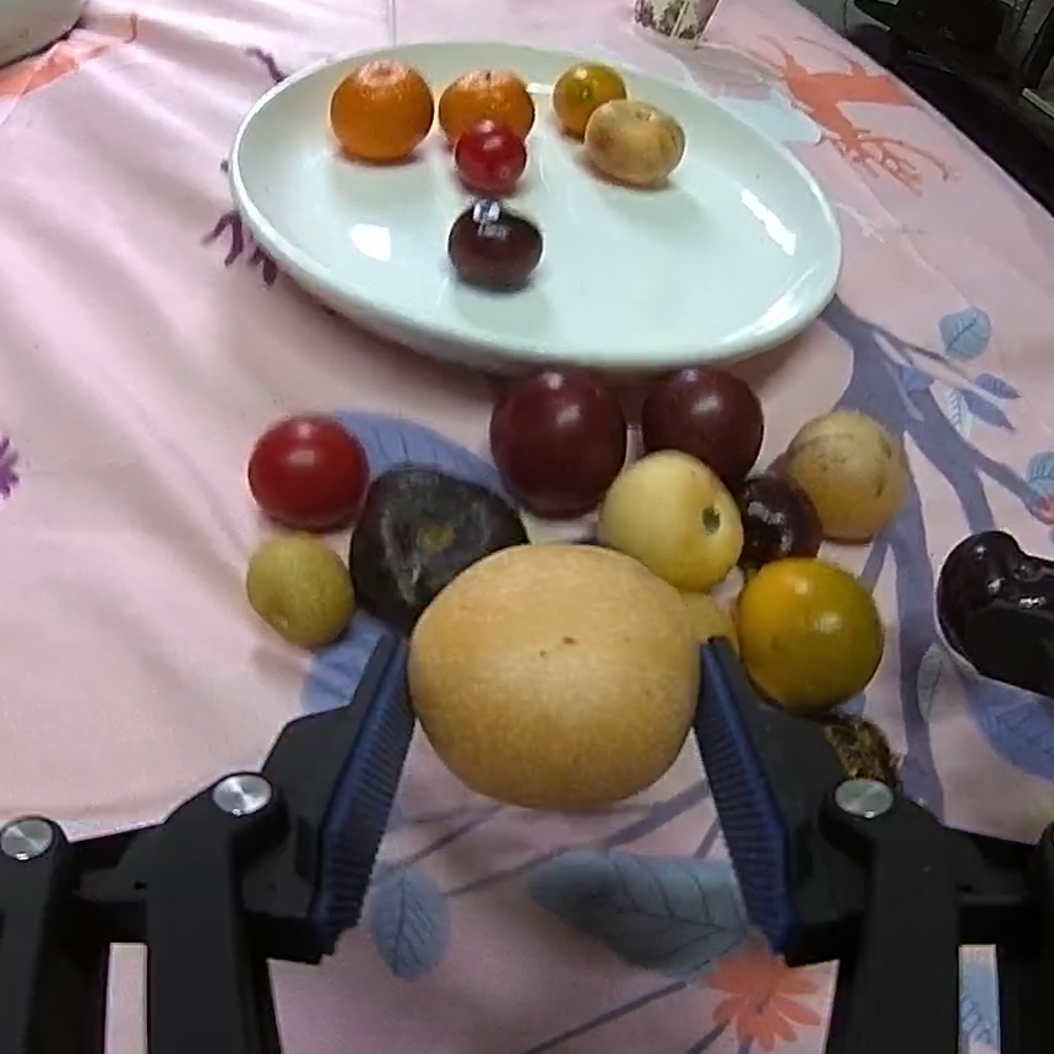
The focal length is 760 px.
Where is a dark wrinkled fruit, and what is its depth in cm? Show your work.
Location: (424, 526)
Opposite edges: (353, 585), (482, 486)
Size in pixels = sqrt((482 - 353)**2 + (585 - 486)**2) = 163 px
Physical size ~ 4.2 cm
Distance = focal length * physical size / size in pixels = 760 * 4.2 / 163 = 19.6 cm
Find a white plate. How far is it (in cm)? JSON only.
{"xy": [710, 266], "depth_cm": 30.8}
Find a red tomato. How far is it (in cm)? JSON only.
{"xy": [308, 465], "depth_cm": 19.1}
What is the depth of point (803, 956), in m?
0.063
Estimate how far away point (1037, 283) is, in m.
0.365
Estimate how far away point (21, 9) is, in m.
0.348
